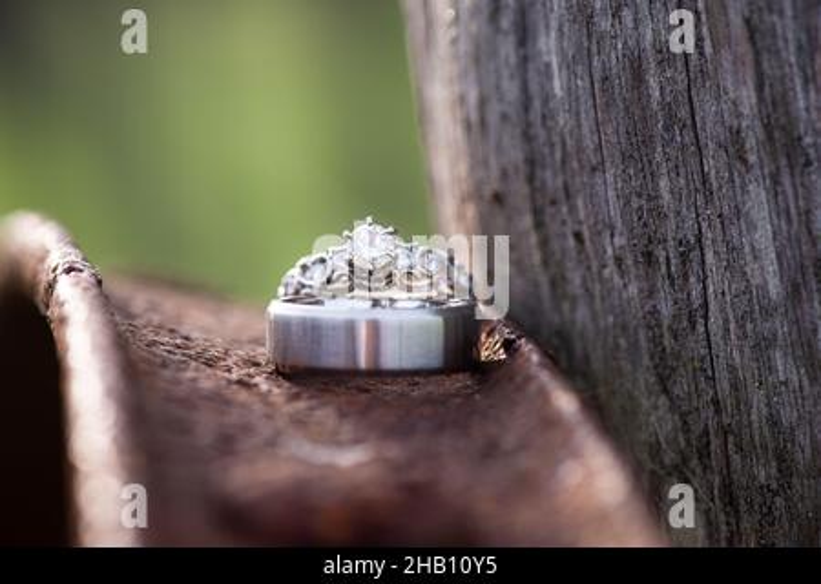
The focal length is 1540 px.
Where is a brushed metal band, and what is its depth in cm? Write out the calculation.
Position in the image: (371, 334)
Opposite edges: (267, 334), (477, 336)
Apparent span = √((477 - 267)² + (336 - 334)²) = 210 px
True span ≈ 2.2 cm
Distance = focal length · true span / apparent span = 1540 · 2.2 / 210 = 16.1 cm
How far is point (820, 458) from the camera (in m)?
0.164
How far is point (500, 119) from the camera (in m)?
0.186
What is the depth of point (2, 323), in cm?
22.2
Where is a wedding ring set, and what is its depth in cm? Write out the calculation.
Position in the image: (374, 309)
Opposite edges: (267, 312), (475, 303)
Apparent span = √((475 - 267)² + (312 - 303)²) = 208 px
True span ≈ 2.2 cm
Distance = focal length · true span / apparent span = 1540 · 2.2 / 208 = 16.3 cm
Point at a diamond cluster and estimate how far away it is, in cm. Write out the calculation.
Position in the image: (376, 269)
Opposite edges: (290, 269), (466, 272)
Apparent span = √((466 - 290)² + (272 - 269)²) = 176 px
True span ≈ 1.9 cm
Distance = focal length · true span / apparent span = 1540 · 1.9 / 176 = 16.6 cm
